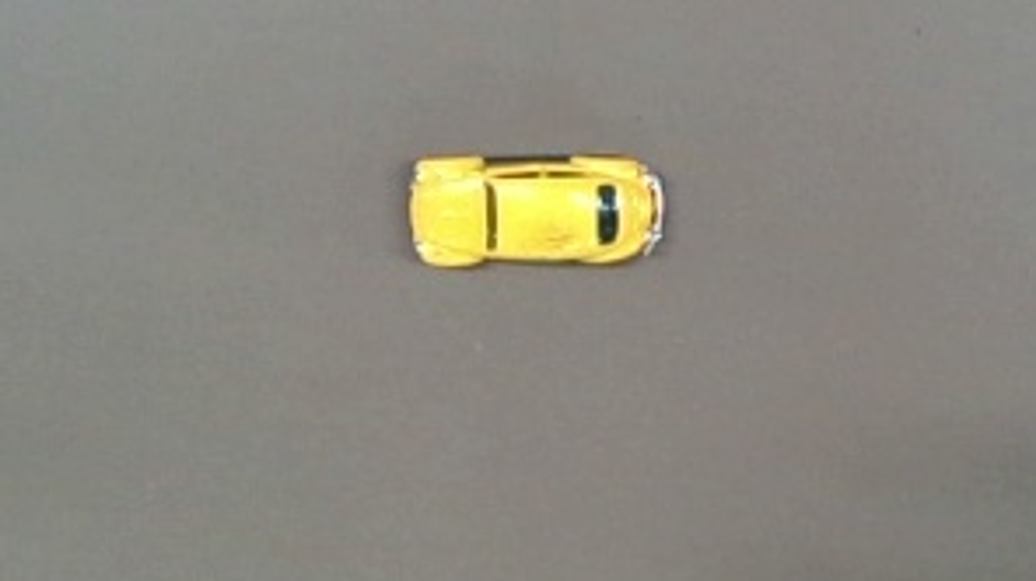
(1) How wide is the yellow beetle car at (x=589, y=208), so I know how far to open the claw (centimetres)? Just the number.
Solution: 4.3
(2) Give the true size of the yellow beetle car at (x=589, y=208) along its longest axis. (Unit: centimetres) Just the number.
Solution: 10.8
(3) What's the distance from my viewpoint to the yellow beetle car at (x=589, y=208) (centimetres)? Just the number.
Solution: 57.2
